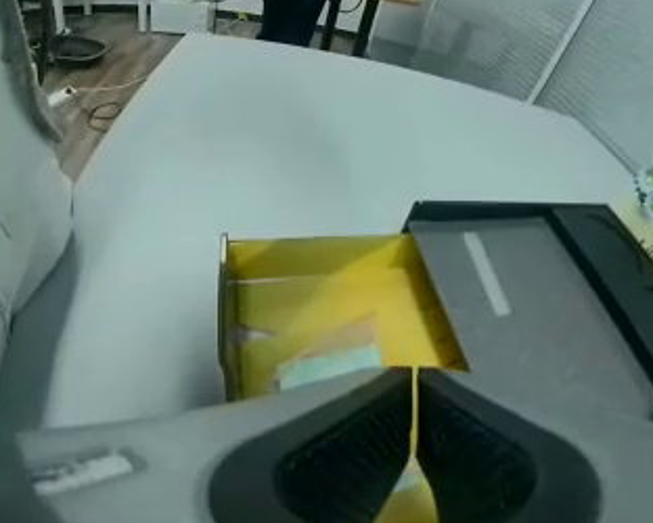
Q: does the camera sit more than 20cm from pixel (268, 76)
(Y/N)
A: Y
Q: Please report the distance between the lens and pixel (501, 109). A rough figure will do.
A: around 55cm
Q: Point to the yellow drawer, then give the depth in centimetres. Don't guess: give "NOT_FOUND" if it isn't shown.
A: (352, 266), 24cm
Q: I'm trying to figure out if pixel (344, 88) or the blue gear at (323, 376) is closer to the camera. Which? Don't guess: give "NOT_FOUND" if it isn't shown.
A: NOT_FOUND
